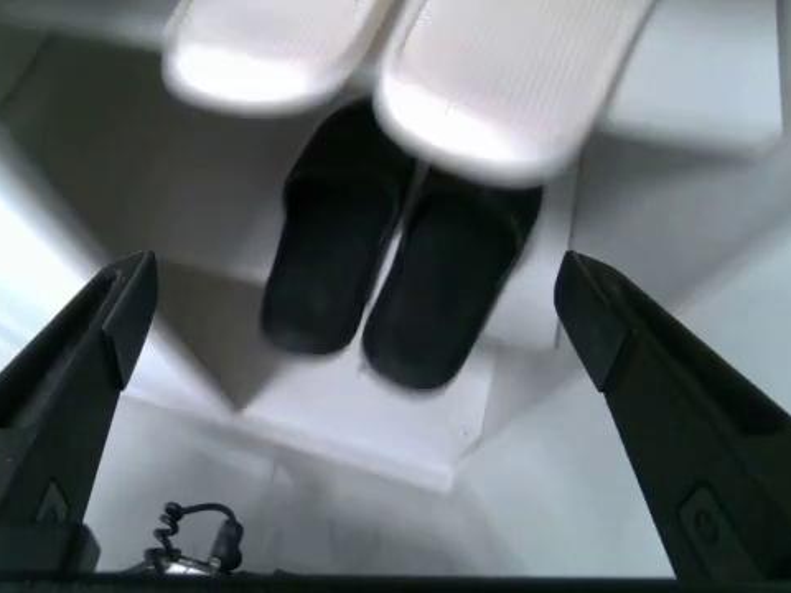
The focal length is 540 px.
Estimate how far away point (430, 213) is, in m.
0.423
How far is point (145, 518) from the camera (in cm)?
76.2
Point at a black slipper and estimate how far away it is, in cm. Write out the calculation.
Position in the image: (353, 170)
Endpoints: (291, 352), (372, 111)
Size in the image = √((372 − 291)² + (352 − 111)²) = 254 px
Physical size ≈ 20.9 cm
Distance = focal length × physical size / size in the image = 540 × 20.9 / 254 = 44.4 cm
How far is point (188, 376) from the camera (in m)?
0.524
